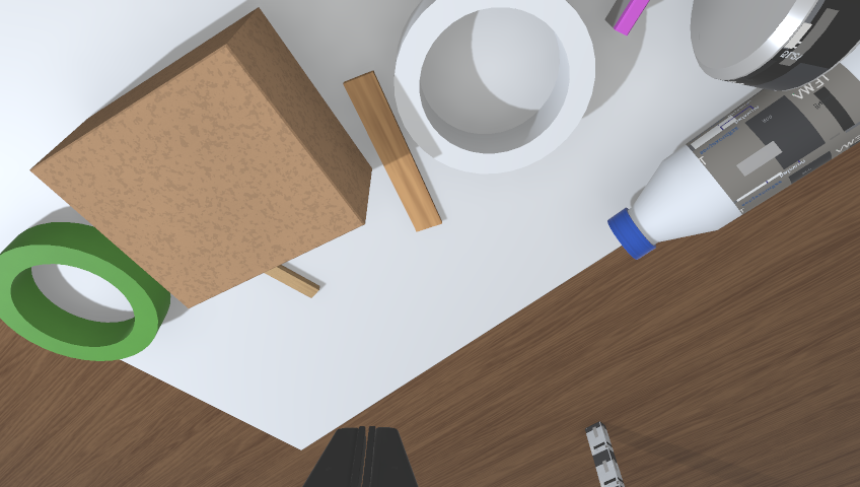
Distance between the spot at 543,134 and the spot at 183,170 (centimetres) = 18.3
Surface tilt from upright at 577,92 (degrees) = 90
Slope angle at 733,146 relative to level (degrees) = 60
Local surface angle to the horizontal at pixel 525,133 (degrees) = 90
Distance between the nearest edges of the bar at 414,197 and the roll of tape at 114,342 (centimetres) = 17.6
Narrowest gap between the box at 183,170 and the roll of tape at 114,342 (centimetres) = 4.6
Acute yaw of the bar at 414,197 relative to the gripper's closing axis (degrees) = 69
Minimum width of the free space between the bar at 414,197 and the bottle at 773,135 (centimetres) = 10.2
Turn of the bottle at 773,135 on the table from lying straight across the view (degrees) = 45
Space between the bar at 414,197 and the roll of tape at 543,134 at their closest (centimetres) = 0.8
